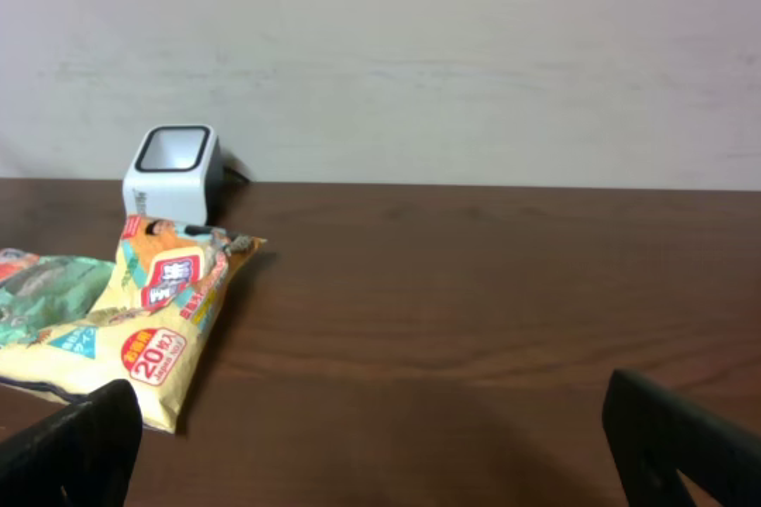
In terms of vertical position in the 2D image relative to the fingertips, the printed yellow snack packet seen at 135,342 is further up.
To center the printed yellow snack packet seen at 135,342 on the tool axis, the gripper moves 6 in to the left and 4 in down.
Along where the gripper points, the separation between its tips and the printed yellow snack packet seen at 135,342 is 7 in.
